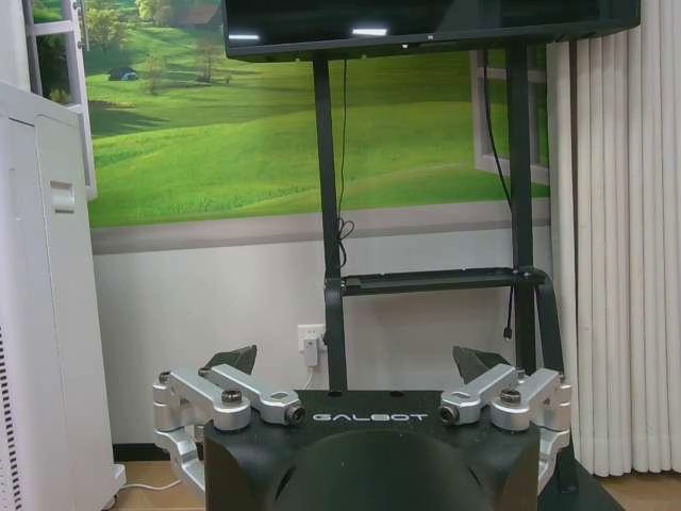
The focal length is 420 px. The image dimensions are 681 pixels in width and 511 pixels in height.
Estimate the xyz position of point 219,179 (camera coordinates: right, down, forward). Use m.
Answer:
(-0.350, -0.242, 1.272)

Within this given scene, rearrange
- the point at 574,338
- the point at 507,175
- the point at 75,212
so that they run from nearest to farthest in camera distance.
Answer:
the point at 75,212
the point at 574,338
the point at 507,175

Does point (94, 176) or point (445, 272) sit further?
point (94, 176)

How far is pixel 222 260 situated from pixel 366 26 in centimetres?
76.3

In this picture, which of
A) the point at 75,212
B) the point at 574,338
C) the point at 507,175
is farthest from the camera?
the point at 507,175

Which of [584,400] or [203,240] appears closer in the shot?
[584,400]

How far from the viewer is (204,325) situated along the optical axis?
131.6 centimetres

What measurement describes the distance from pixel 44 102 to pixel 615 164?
4.497ft

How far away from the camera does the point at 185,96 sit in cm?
125.7

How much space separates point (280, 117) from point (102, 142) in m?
0.56

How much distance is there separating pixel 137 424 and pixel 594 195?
151.9cm

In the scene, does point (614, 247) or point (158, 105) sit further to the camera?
point (158, 105)

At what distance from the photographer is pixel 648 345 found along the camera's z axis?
1078 mm

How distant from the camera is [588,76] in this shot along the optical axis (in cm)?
104.5

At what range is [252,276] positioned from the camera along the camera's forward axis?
50.83 inches

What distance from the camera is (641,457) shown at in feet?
3.60

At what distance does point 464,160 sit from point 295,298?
652 millimetres

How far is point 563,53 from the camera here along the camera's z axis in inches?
41.51

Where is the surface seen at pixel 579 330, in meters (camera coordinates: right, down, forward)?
(0.648, 0.190, 1.096)

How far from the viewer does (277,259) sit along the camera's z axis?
128.1 cm

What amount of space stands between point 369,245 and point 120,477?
95.0 centimetres

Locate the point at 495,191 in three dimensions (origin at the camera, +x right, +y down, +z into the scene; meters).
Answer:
(0.471, -0.199, 1.220)

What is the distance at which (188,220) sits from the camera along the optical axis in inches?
50.76
